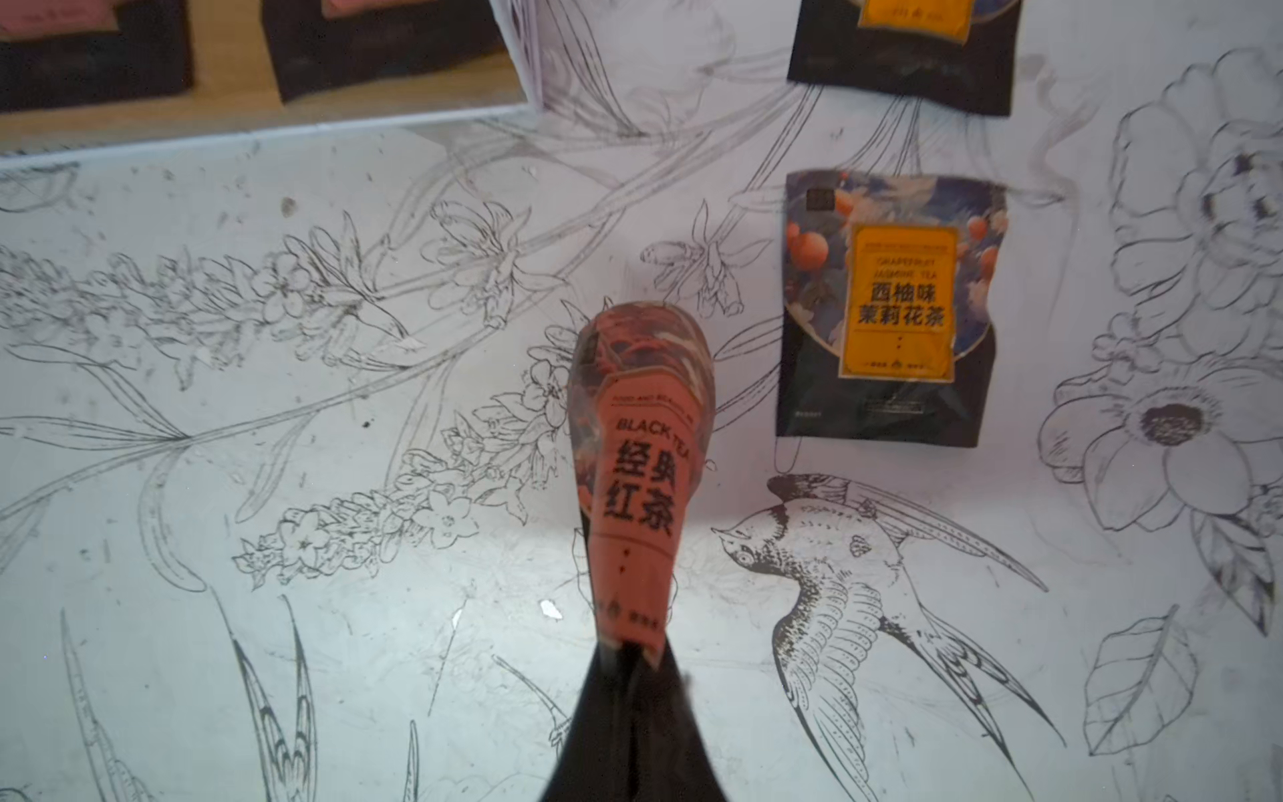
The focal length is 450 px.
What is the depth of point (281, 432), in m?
0.161
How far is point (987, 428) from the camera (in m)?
0.166
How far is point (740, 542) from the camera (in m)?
0.164
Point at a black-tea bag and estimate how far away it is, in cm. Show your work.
Position in the image: (929, 48)
Endpoints: (795, 35), (1014, 58)
Size in pixels = √((1014 − 795)² + (58 − 35)²) = 220 px
True size ≈ 7.9 cm
Distance from the camera = focal length × true size ÷ size in pixels = 450 × 7.9 ÷ 220 = 16.2 cm
